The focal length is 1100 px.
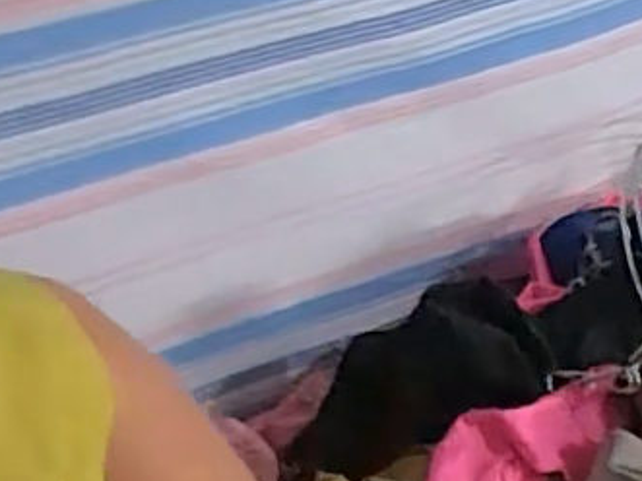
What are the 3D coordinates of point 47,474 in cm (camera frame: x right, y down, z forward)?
(-8.6, 7.3, 34.4)

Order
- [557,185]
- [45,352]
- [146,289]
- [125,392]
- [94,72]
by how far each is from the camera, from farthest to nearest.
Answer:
[557,185] > [146,289] > [94,72] > [125,392] > [45,352]

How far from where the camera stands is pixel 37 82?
0.55 metres

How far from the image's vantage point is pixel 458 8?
630mm

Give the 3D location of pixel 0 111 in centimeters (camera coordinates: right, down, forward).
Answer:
(-15.8, -6.3, 54.7)

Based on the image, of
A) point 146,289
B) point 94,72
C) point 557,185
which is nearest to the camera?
point 94,72

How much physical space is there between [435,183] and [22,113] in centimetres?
26.4

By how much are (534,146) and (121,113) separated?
277mm

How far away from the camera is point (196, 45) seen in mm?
571

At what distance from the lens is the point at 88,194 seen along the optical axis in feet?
1.94

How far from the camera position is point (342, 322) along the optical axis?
0.72 meters

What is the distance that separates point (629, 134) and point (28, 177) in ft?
1.29

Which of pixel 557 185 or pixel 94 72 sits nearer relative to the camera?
pixel 94 72

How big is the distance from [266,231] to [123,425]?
0.880 ft

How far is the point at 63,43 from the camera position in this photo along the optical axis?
539 mm

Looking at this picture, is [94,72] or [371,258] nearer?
[94,72]

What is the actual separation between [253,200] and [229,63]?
0.09 metres

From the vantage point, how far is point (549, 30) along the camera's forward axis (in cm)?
66.7

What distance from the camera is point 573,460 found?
56.8cm

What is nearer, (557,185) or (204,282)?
(204,282)

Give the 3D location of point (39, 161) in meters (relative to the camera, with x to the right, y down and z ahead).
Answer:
(-0.145, -0.040, 0.571)

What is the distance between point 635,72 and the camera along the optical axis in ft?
2.33

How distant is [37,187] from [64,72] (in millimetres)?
66
